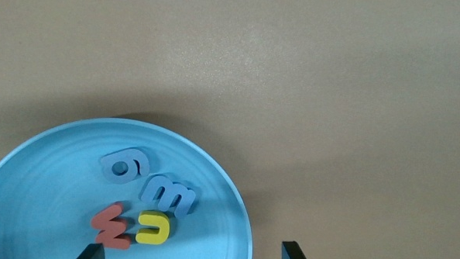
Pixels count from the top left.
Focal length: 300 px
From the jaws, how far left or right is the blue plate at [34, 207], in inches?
Left 4.7 in.

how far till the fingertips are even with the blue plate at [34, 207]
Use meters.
0.054 m.

